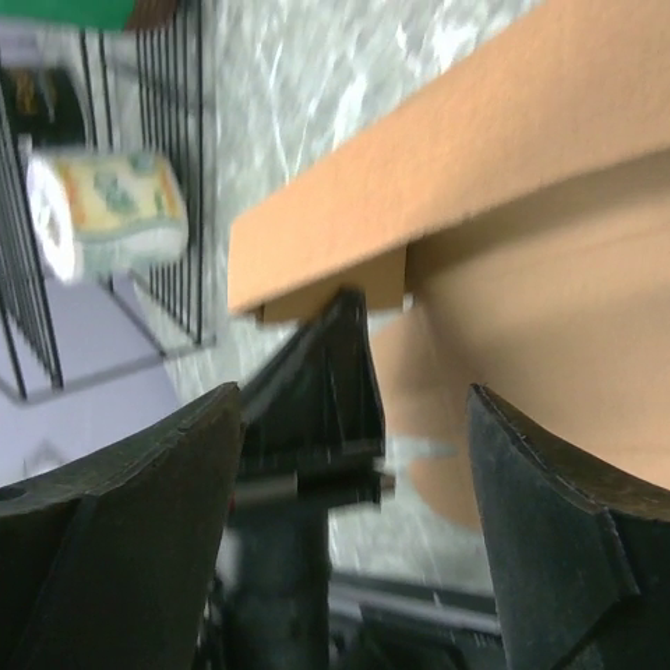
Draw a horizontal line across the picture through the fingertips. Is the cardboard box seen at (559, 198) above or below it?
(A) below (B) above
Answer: B
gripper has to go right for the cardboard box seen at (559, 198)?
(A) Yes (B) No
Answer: A
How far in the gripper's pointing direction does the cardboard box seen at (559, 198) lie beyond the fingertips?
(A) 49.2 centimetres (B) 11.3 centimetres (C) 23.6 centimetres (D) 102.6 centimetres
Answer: B
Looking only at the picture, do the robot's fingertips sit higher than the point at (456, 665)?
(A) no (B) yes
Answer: B
